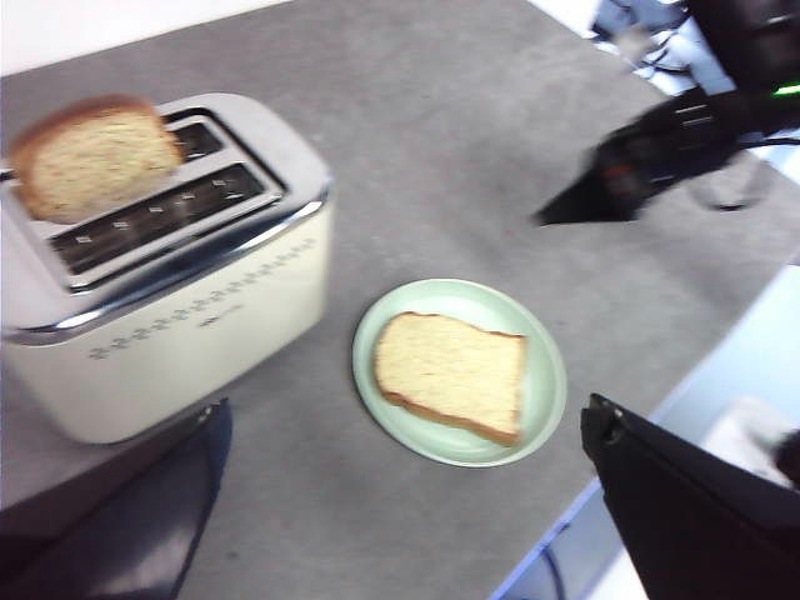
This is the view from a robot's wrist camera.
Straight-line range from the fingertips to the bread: 413 millimetres.
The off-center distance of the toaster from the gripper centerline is 155 millimetres to the left.
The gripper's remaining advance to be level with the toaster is 250 millimetres.
